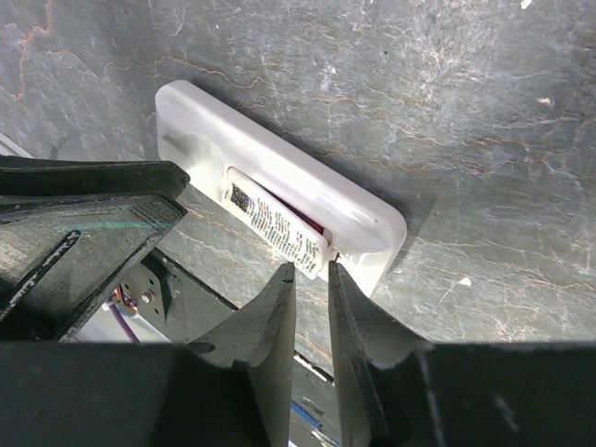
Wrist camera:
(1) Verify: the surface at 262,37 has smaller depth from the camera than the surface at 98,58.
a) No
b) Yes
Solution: b) Yes
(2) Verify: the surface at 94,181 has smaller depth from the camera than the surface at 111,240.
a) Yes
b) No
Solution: b) No
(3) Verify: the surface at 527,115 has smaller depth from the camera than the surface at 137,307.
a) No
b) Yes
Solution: b) Yes
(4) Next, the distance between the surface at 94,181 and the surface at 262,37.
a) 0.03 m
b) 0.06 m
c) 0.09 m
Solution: c) 0.09 m
